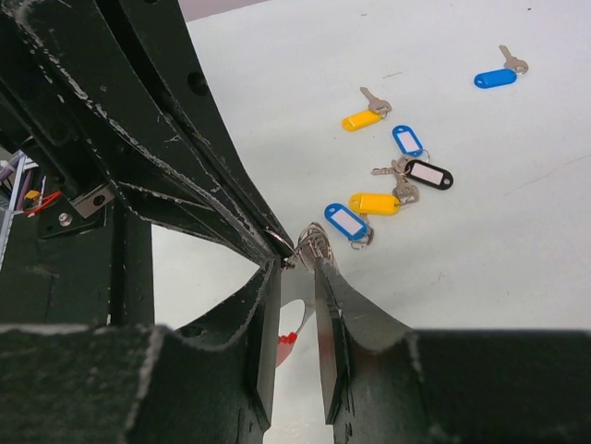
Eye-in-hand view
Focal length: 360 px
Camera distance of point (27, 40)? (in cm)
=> 10.5
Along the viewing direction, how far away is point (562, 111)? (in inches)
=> 15.2
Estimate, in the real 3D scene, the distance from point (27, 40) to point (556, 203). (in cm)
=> 39.3
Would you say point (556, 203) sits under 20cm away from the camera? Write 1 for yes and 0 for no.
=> 0
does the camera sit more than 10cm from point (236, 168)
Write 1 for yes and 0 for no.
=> 1
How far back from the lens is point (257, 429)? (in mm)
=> 84
